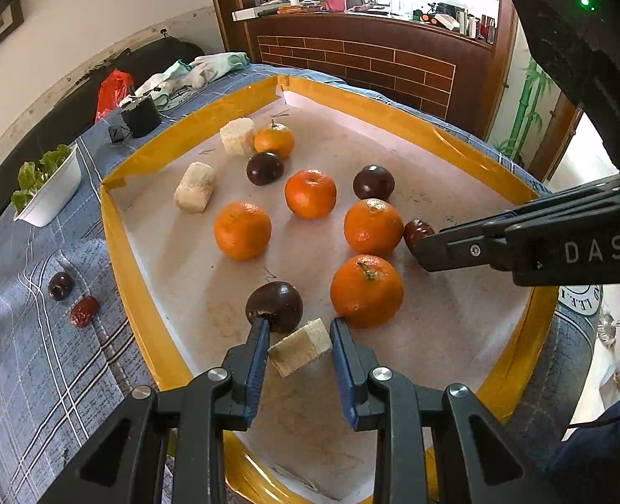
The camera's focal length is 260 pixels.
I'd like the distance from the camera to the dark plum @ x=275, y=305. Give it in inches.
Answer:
4.9
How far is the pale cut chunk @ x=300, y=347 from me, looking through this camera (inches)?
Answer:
4.2
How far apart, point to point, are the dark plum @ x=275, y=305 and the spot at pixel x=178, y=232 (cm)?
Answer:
11.4
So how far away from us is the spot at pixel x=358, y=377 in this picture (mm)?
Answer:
77
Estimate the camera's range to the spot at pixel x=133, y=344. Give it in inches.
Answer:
5.5
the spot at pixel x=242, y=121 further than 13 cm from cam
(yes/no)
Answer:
Yes.
